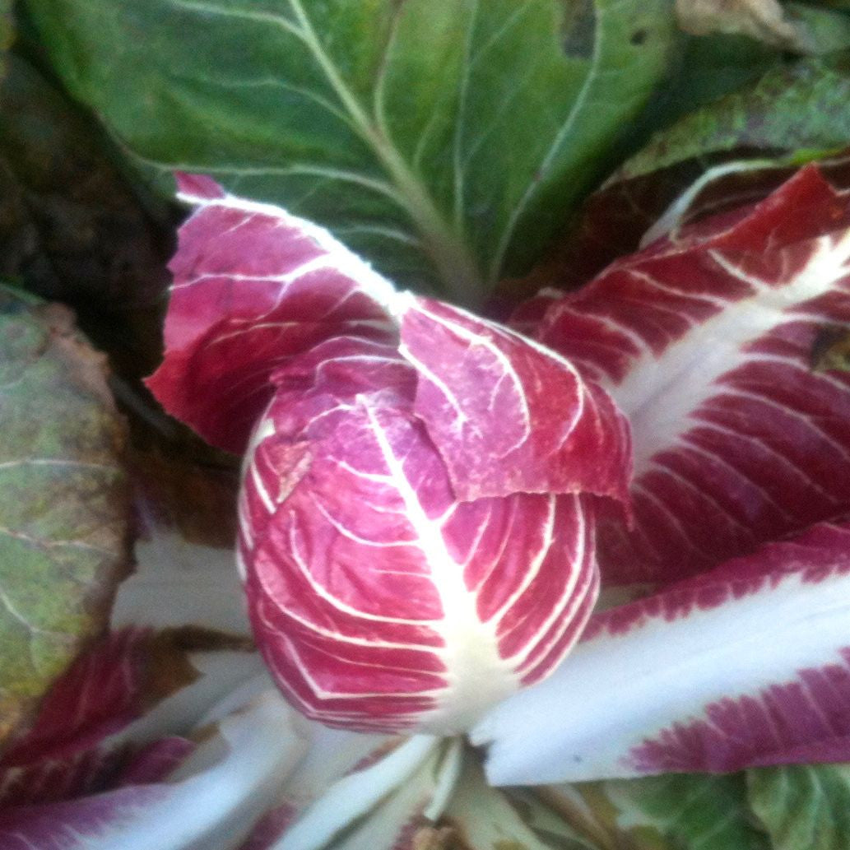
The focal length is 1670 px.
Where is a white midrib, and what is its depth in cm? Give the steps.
Position in the image: (458, 614)
Edge pixels: (364, 400), (484, 708)
Apparent size = √((484 − 364)² + (708 − 400)²) = 331 px
Real size ≈ 8.5 cm
Distance from the camera = focal length × real size ÷ apparent size = 1670 × 8.5 ÷ 331 = 42.9 cm
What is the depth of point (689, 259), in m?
0.437
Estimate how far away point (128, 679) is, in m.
0.507
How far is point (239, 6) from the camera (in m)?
0.466
